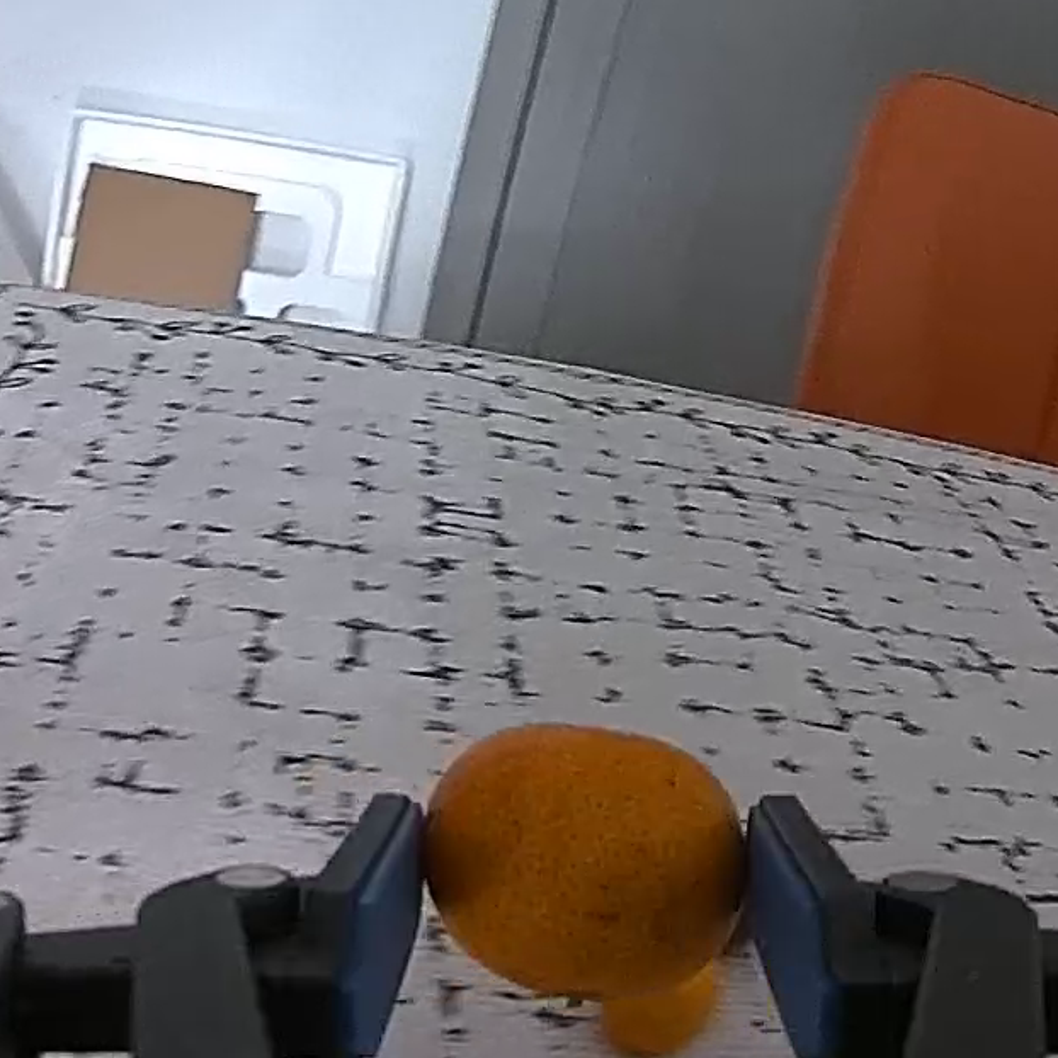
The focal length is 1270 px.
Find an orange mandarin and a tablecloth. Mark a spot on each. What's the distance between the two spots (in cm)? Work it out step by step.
Orange mandarin: pixel (580, 873), depth: about 13.0 cm
Tablecloth: pixel (198, 579), depth: about 33.0 cm
Difference across the image: about 10.8 cm
Depth difference = 33.0 - 13.0 = 20.0 cm
Straight-line distance = sqrt(difference across the image^2 + depth difference^2) = sqrt(10.8^2 + 20.0^2) = 22.7 cm
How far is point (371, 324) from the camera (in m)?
1.735
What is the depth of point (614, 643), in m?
0.350
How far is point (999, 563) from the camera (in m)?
0.464
